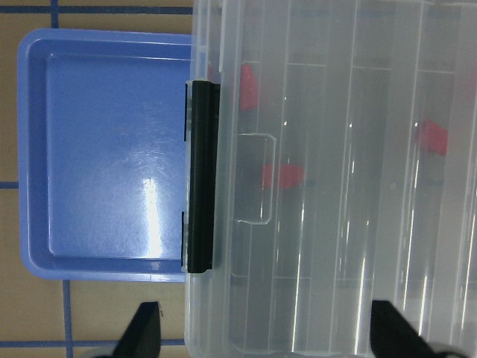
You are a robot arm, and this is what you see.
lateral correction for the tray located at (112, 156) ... left
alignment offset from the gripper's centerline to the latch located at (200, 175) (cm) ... 5 left, 5 up
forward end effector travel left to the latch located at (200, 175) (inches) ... 6
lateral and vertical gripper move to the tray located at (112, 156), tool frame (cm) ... 19 left, 6 up
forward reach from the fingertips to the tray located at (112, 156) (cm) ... 33
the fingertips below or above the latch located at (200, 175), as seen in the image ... below
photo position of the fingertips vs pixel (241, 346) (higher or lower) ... higher
